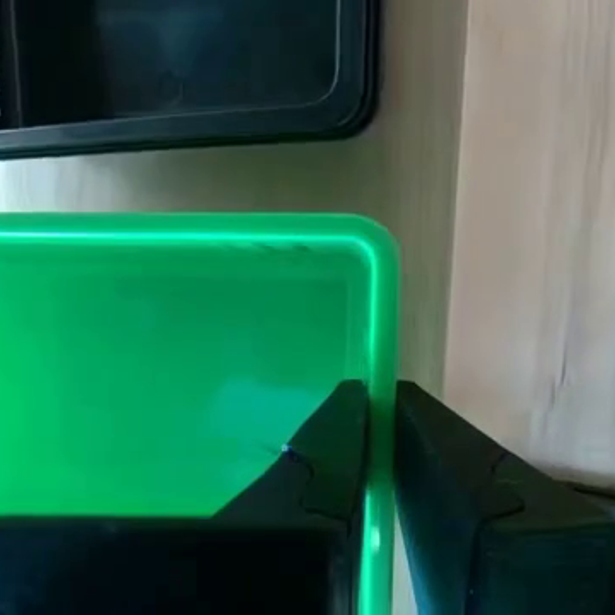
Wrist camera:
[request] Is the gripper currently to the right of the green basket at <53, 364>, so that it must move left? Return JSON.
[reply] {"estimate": true}
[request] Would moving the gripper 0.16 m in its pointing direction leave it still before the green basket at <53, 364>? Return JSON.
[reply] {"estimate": false}
